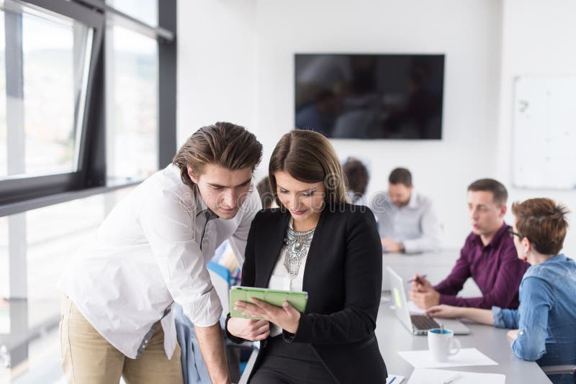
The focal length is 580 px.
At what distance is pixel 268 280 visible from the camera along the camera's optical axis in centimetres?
174

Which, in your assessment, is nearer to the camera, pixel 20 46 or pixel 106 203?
pixel 20 46

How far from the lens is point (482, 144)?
549cm

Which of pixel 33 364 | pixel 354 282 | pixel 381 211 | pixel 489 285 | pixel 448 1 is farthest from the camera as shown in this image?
pixel 448 1

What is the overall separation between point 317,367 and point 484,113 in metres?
4.42

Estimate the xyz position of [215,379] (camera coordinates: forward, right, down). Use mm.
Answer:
(1699, -214, 554)

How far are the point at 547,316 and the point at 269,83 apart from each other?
4012 millimetres

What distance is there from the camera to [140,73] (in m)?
5.50

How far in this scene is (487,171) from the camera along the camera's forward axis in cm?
547

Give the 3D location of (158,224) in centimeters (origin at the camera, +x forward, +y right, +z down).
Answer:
(165, -37, 9)

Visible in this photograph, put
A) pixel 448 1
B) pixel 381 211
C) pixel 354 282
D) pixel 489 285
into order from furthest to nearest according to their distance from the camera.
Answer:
pixel 448 1, pixel 381 211, pixel 489 285, pixel 354 282

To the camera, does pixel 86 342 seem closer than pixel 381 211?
Yes

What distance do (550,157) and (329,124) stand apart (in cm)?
204

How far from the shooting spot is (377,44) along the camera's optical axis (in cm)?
550

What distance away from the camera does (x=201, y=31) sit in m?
5.59

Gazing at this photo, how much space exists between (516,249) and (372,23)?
11.6 feet

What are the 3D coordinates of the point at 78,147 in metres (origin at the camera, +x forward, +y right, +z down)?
(3.91, -1.43, -0.30)

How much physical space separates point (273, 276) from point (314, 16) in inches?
166

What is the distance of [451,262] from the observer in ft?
11.2

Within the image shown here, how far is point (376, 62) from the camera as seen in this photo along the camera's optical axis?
214 inches

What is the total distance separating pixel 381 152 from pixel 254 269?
12.8 feet

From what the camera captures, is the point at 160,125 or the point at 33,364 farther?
the point at 160,125

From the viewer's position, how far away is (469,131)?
18.1 ft
